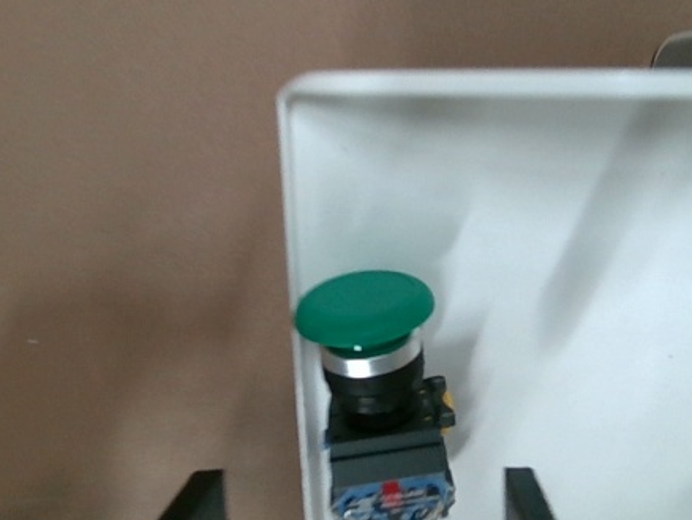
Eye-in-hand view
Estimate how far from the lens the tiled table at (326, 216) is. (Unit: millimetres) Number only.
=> can't see any tiled table
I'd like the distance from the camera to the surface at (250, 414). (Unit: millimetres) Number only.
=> 291
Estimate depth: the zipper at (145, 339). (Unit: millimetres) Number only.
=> not in the image
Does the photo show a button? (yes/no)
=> yes
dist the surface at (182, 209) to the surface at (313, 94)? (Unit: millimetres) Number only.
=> 84
